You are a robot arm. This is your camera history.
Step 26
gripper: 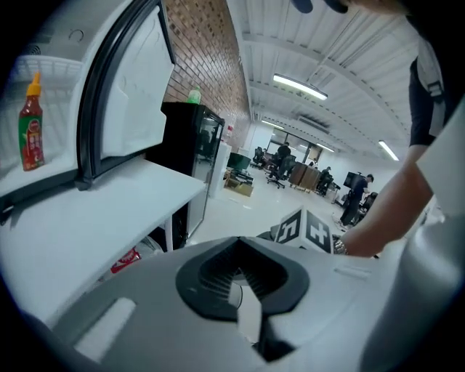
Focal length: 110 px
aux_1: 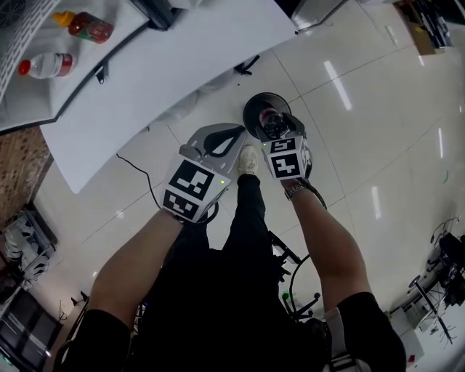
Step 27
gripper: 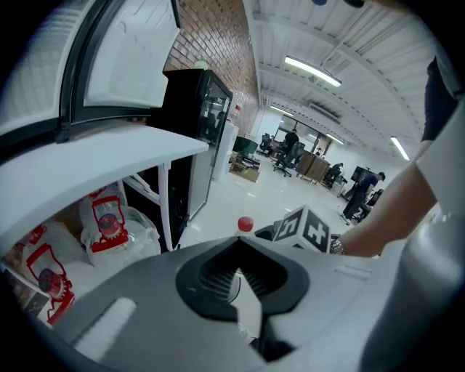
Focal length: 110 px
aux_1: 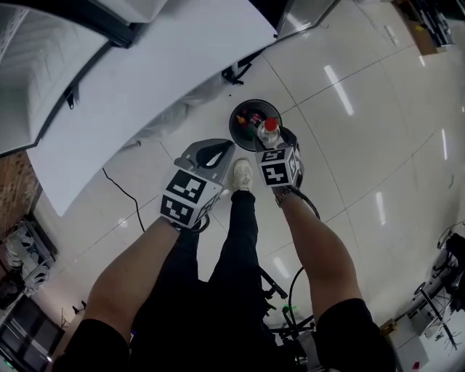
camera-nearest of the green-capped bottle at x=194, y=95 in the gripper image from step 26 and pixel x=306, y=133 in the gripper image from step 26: green-capped bottle at x=194, y=95 in the gripper image from step 26
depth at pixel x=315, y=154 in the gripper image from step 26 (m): 4.413
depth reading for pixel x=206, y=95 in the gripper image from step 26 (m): 1.045
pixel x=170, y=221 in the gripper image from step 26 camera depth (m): 0.401
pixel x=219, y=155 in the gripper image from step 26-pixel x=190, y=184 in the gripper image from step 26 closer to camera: pixel x=190, y=184 in the gripper image from step 26
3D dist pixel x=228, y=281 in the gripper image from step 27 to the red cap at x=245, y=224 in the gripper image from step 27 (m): 0.130
